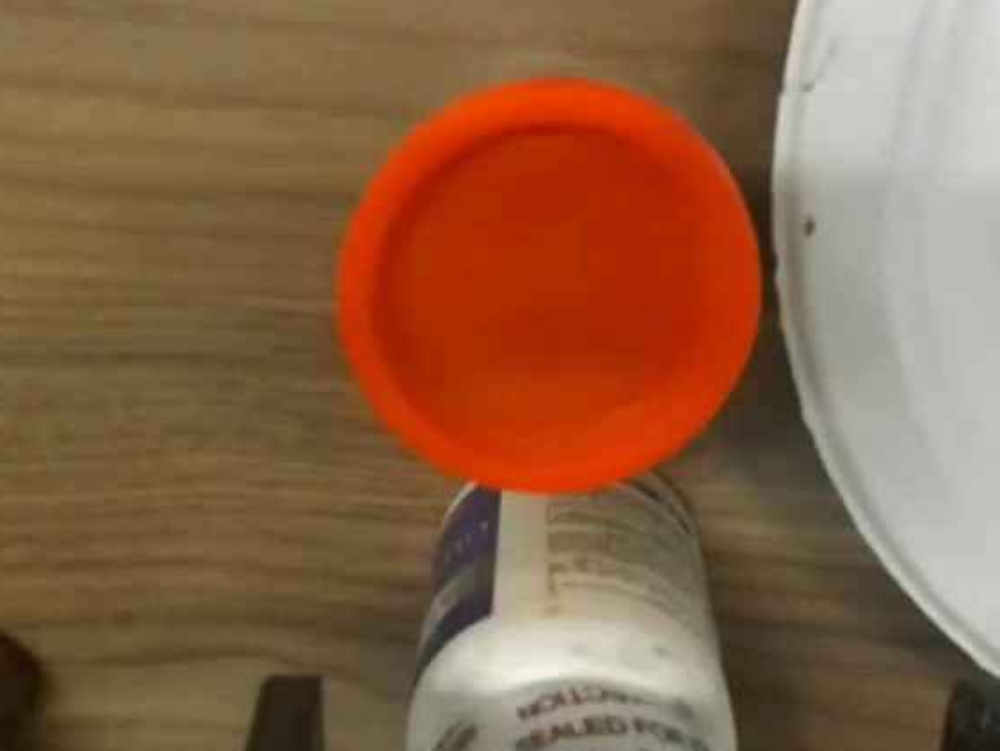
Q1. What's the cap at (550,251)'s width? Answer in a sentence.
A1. The real-world width of the cap at (550,251) is close to 5.0 centimetres.

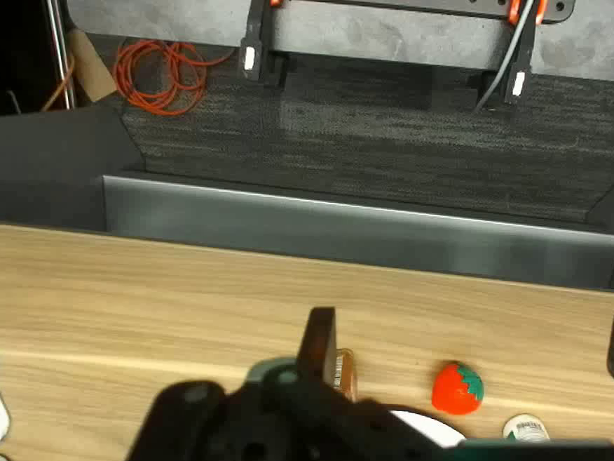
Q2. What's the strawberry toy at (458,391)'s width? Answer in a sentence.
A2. The real-world width of the strawberry toy at (458,391) is close to 4.6 centimetres.

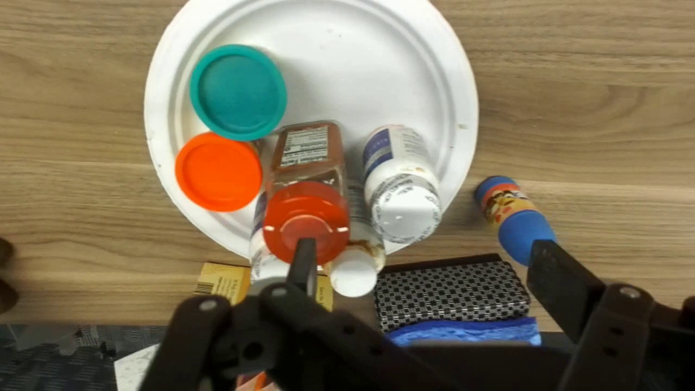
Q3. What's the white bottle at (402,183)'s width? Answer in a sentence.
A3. The real-world width of the white bottle at (402,183) is close to 4.2 centimetres.

